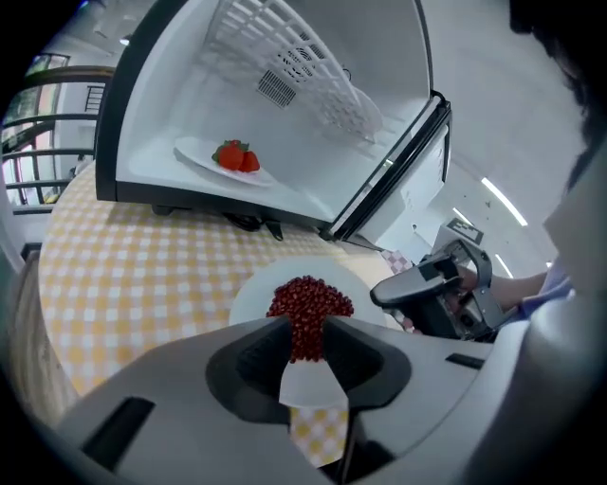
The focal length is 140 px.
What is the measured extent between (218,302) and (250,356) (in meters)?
0.08

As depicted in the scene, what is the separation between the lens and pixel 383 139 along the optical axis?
0.26m

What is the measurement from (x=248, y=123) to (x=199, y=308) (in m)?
0.36

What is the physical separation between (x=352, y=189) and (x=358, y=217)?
0.223 ft

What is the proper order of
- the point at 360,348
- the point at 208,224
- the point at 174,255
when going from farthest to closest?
the point at 208,224, the point at 174,255, the point at 360,348

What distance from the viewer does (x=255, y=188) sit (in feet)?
0.64

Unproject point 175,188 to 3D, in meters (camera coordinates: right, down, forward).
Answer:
(-0.127, -0.055, 0.108)

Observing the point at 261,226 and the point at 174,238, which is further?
the point at 261,226

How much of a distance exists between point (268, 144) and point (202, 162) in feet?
0.82

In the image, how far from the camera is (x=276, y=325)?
9.3 centimetres

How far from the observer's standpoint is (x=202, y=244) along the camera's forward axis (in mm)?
152

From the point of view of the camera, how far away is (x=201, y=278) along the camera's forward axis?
124 millimetres

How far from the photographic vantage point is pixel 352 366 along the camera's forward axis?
73mm

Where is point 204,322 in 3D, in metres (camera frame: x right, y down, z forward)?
(-0.085, 0.066, 0.098)

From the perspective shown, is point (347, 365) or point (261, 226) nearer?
point (347, 365)

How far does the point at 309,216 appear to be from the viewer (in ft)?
0.94

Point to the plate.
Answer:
[256, 297]

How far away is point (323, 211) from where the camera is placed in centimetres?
35.0
